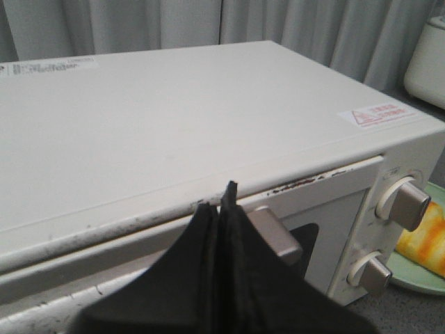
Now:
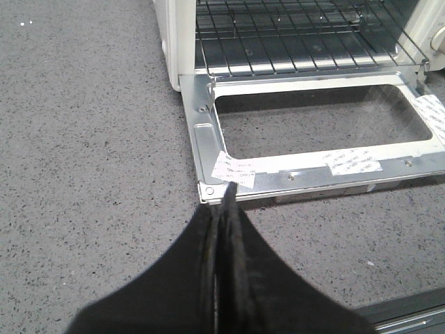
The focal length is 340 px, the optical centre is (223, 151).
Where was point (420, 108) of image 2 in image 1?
out of view
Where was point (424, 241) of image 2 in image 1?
out of view
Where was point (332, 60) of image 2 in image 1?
out of view
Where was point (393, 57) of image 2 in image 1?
hidden
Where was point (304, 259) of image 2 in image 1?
out of view
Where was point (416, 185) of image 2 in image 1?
out of view
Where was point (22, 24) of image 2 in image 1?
out of view
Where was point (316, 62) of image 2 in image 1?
out of view
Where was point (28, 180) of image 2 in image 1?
out of view
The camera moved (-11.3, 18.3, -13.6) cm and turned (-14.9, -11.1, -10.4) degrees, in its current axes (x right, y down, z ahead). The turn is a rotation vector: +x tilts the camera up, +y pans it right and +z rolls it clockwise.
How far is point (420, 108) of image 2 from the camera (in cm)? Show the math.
In image 1: out of view, so can't triangulate
Depth by eye: about 38.0 cm
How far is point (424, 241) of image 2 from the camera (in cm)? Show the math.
In image 1: out of view, so can't triangulate
Depth by eye: about 30.9 cm
